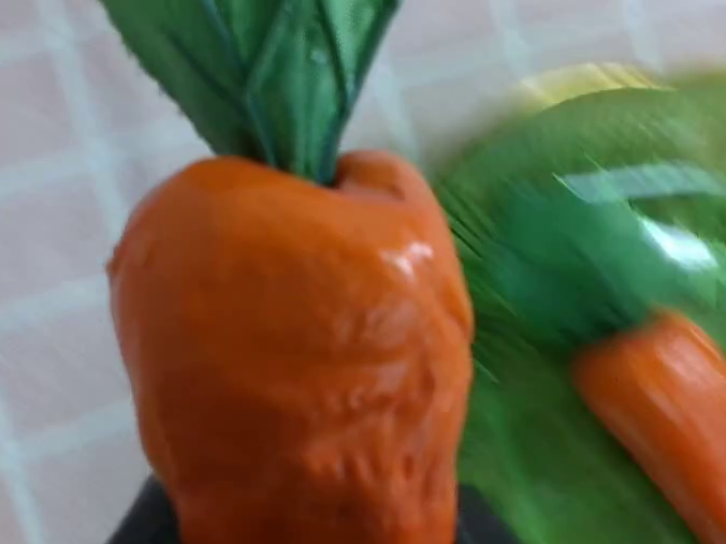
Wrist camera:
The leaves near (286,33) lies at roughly 9.2cm from the camera.
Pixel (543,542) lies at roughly 29.4cm from the camera.
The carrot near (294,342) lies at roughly 8.0cm from the camera.
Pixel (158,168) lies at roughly 27.1cm from the camera.
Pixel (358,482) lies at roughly 8.1cm from the camera.
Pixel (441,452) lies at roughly 8.7cm from the camera.
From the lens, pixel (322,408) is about 8.0cm away.
